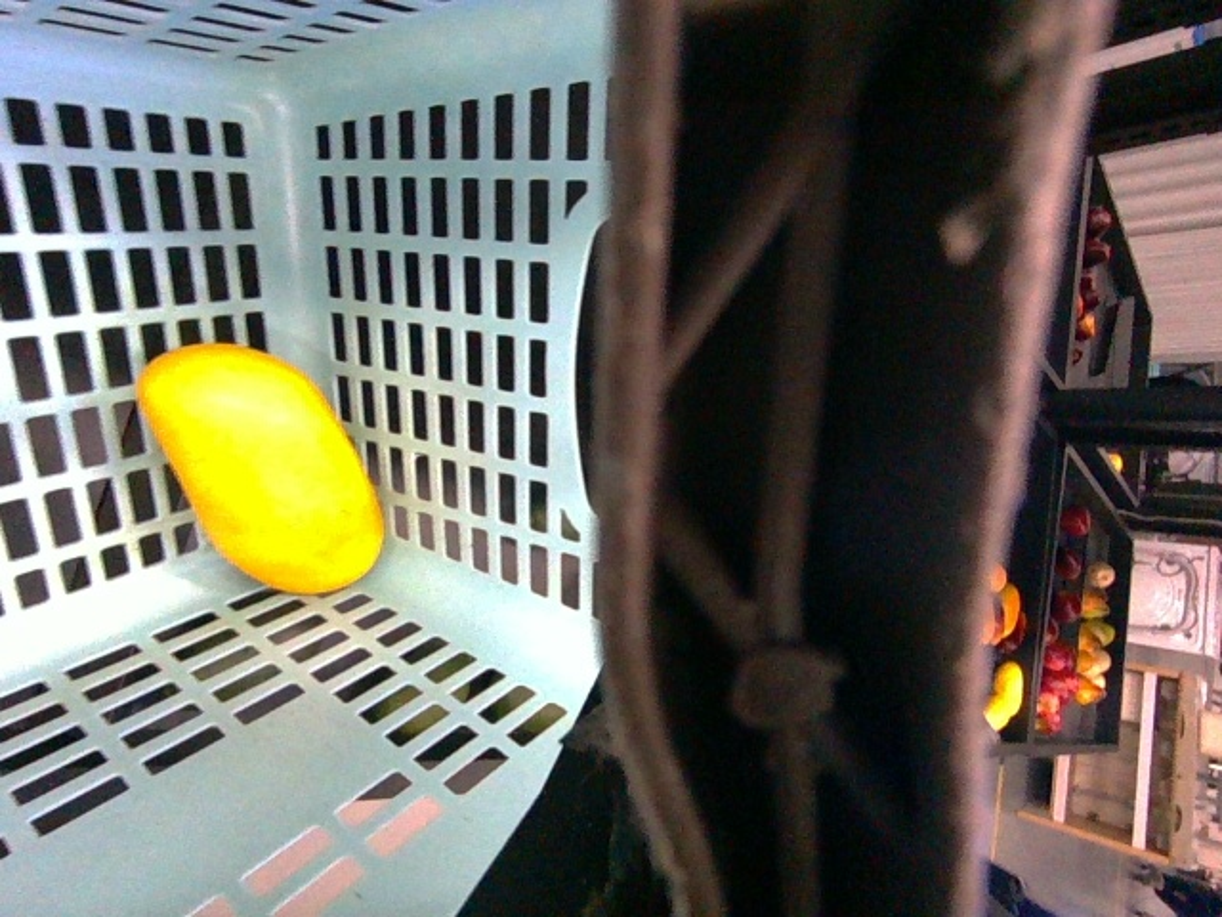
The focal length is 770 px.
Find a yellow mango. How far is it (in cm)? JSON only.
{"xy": [262, 469], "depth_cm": 25.7}
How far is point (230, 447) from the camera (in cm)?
24.9
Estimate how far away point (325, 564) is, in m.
0.280
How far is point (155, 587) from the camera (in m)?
0.288
